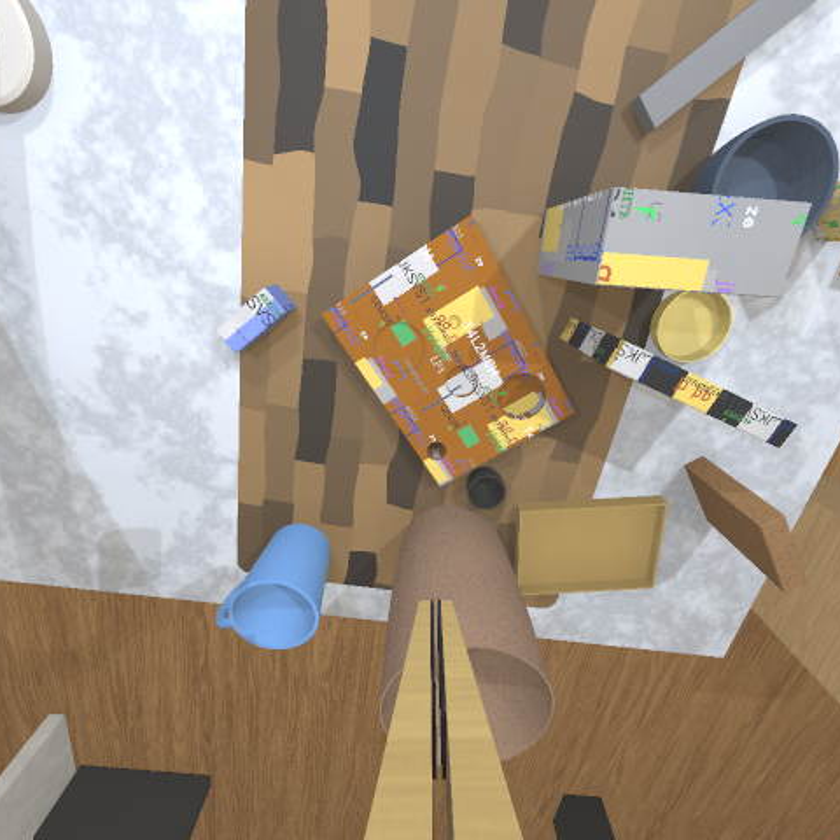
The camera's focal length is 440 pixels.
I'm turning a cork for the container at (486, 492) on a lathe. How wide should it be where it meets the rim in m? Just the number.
0.04
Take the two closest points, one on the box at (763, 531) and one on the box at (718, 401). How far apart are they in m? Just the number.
0.07
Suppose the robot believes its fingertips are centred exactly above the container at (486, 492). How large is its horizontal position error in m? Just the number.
0.15
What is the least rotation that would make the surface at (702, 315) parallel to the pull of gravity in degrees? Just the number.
90
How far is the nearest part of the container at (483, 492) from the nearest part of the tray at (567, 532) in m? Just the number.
0.03
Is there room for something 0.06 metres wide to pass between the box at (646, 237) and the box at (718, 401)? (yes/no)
no
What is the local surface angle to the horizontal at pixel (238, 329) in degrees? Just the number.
0
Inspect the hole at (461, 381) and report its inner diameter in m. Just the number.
0.03
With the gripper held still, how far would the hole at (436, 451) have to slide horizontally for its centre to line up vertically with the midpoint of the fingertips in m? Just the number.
0.09
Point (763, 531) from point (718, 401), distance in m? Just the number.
0.13
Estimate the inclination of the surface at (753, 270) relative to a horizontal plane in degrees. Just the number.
0
